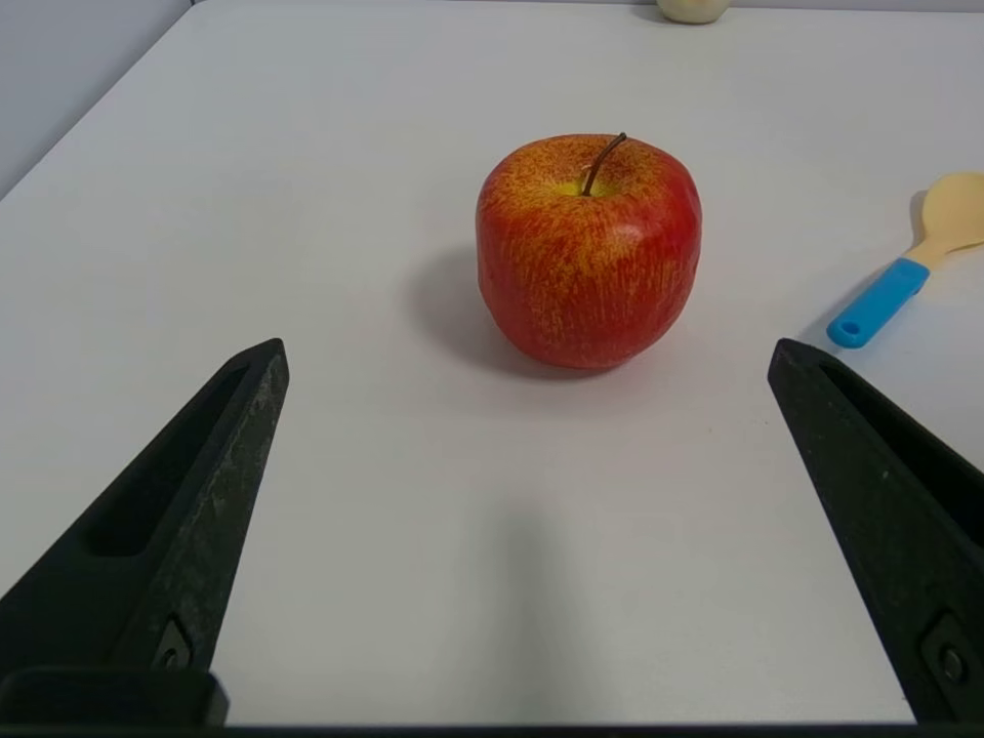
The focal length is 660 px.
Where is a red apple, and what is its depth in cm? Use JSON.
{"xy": [588, 252], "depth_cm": 19.7}
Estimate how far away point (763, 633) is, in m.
0.176
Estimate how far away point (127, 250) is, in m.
0.301
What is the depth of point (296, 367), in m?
0.247
